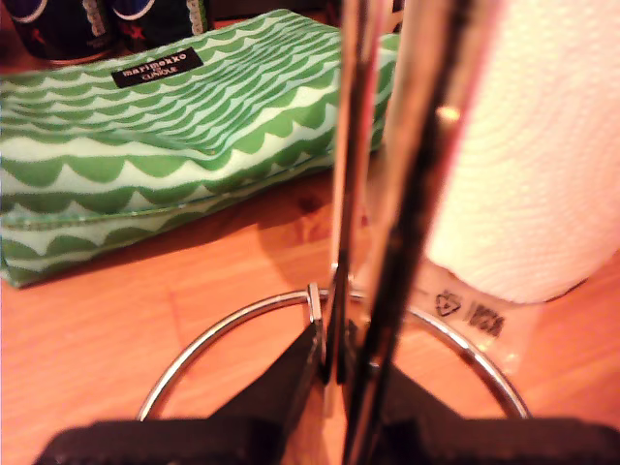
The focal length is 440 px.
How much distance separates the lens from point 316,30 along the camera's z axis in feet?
0.856

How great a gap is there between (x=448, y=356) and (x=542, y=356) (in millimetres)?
36

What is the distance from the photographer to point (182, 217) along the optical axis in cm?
18.8

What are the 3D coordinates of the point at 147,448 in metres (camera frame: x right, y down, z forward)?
(-0.021, 0.026, 0.054)

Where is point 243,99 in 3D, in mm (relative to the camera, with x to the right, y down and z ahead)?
(-36, -69, 218)

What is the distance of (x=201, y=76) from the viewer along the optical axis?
0.268 m

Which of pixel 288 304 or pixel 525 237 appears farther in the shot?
pixel 288 304

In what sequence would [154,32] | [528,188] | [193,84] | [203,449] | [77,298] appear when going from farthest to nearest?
1. [154,32]
2. [193,84]
3. [77,298]
4. [528,188]
5. [203,449]

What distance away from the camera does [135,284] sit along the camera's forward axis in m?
0.188

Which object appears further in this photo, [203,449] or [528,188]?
[528,188]

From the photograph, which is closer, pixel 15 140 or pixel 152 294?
pixel 15 140

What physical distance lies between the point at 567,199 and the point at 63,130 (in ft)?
0.731

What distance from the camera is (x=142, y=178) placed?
0.169 meters

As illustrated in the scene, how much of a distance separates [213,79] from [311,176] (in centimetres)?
8.4

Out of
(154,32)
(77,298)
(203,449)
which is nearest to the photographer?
(203,449)

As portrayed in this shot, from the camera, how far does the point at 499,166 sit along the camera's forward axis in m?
0.139

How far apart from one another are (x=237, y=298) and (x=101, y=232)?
0.061 meters

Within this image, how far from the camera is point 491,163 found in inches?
5.51

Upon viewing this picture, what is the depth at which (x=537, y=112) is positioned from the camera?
123 mm

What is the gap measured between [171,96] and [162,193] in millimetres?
104

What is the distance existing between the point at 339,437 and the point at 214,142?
0.131 m

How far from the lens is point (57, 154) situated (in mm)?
159

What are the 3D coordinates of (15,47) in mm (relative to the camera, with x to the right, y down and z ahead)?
(-220, -139, 319)
